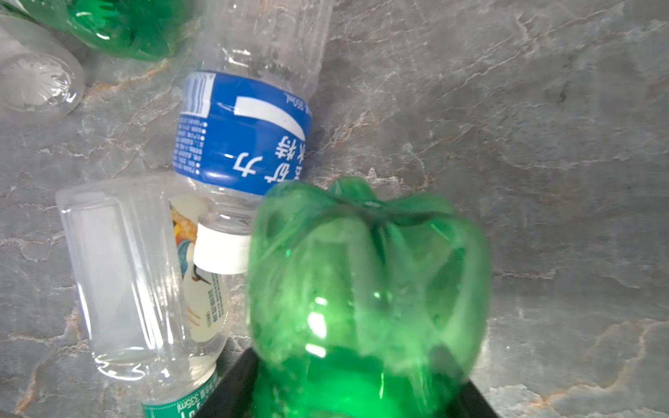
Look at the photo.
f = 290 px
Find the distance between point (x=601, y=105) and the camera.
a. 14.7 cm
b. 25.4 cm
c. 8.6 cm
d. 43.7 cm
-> a
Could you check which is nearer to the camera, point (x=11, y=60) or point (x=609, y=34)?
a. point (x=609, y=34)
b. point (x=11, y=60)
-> a
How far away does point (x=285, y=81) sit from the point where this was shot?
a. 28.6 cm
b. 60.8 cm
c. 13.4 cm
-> c
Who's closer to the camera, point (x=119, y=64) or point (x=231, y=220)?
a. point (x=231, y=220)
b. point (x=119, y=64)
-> a
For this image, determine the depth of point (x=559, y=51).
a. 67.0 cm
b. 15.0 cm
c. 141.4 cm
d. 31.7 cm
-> b
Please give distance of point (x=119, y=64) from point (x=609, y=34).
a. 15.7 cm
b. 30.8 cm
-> b
